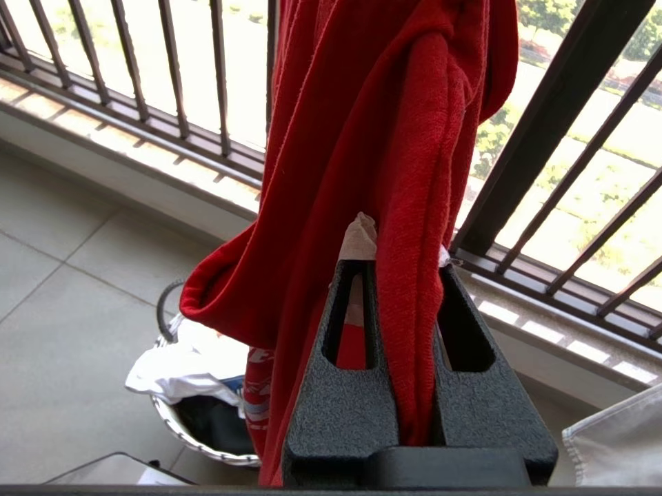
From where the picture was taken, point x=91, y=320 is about 121.9 centimetres away.
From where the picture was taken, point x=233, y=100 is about 111.8 centimetres away.
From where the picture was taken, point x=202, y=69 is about 109.6 centimetres away.
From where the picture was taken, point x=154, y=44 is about 110.1 centimetres away.
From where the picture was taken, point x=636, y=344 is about 99.6 centimetres away.
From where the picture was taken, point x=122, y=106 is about 126.8 centimetres away.
